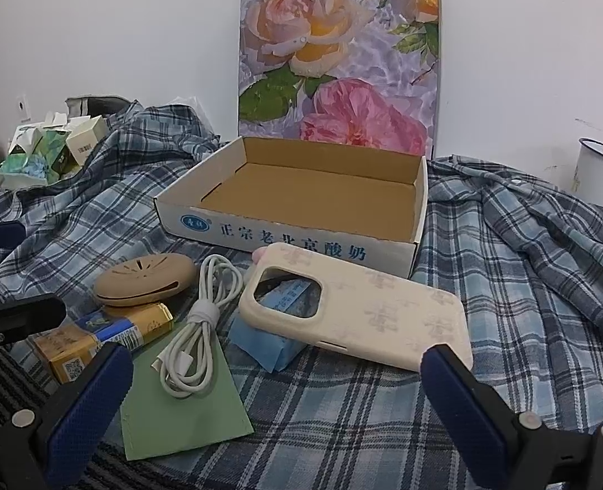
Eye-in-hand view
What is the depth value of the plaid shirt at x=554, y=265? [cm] Along the camera's viewing axis, the plaid shirt at x=554, y=265 is 24.3cm out.
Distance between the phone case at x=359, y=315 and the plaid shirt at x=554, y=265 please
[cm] Taking depth into account, the phone case at x=359, y=315 and the plaid shirt at x=554, y=265 are 19.9cm apart.
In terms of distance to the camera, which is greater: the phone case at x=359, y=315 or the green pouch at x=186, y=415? Between the phone case at x=359, y=315 and the green pouch at x=186, y=415, the more distant from the lens is the phone case.
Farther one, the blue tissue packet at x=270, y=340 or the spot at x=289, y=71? Of the blue tissue packet at x=270, y=340 and the spot at x=289, y=71, the more distant from the viewpoint is the spot at x=289, y=71.
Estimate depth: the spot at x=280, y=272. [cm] The range from the camera to the spot at x=280, y=272 is 21.0cm.
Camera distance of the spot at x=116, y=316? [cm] The photo places the spot at x=116, y=316 at a depth of 19.7cm.
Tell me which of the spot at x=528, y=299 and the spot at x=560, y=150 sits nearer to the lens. Of the spot at x=528, y=299 and the spot at x=560, y=150, the camera is closer to the spot at x=528, y=299.
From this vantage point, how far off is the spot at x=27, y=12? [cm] The spot at x=27, y=12 lies at roughly 56.1cm from the camera.
